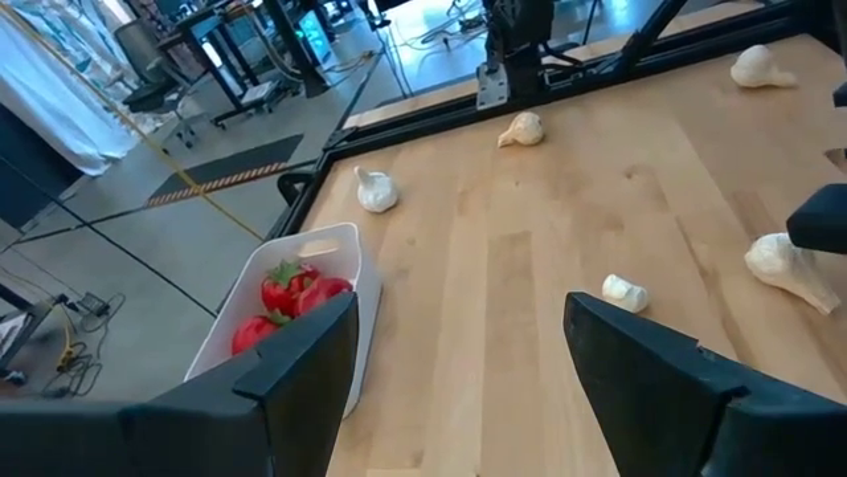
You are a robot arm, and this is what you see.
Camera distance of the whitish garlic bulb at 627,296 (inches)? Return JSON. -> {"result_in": 13.5}
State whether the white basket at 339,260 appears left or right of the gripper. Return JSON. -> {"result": "left"}
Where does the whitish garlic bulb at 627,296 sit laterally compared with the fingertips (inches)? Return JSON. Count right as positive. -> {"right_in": 5.9}
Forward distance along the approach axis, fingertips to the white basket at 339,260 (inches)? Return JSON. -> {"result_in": 14.2}
